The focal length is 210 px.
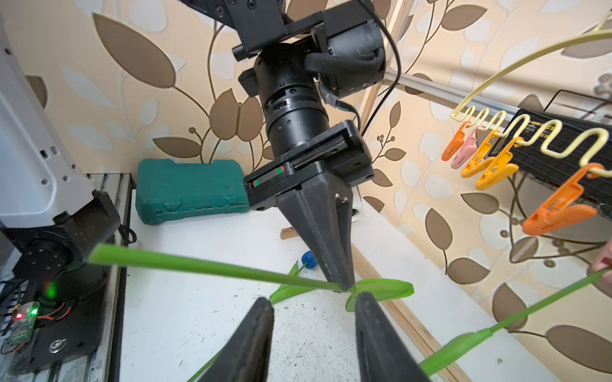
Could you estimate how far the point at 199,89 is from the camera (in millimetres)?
540

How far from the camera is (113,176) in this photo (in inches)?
21.31

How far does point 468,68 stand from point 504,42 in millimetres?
79

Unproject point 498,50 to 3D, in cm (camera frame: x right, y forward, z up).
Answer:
(45.6, 51.8, 30.9)

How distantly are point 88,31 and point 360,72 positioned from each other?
549 millimetres

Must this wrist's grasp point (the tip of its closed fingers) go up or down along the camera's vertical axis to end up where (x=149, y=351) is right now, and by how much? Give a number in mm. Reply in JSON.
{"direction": "down", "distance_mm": 160}

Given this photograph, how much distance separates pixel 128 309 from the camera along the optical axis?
326 millimetres

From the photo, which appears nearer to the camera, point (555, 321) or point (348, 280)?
point (348, 280)

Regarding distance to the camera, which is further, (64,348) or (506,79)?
(506,79)

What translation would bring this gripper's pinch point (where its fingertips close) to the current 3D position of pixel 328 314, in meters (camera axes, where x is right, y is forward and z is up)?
(0.032, 0.313, -0.178)

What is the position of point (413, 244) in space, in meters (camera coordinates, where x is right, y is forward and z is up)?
(0.326, 0.682, -0.170)

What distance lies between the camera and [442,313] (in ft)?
1.597

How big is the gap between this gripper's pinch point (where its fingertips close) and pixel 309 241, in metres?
0.059

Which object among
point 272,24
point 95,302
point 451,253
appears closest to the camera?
point 272,24

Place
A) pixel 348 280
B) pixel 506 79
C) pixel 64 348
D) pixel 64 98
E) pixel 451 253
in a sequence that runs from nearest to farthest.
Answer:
pixel 348 280, pixel 64 348, pixel 64 98, pixel 506 79, pixel 451 253

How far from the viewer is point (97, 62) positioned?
434 mm

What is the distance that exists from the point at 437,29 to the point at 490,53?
175mm

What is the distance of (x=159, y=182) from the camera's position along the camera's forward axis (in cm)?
49.7

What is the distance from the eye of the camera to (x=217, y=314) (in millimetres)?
354

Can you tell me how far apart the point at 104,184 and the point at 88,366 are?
39.5 cm

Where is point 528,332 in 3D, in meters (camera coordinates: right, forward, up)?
(0.484, 0.475, -0.303)

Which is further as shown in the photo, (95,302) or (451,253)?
(451,253)

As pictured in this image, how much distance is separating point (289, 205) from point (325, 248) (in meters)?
0.038

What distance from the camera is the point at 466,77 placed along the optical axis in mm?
571

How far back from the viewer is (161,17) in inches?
17.48

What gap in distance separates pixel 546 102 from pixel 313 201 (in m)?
0.609

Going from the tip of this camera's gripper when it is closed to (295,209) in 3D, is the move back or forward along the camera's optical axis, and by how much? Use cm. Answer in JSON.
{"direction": "forward", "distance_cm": 5.8}
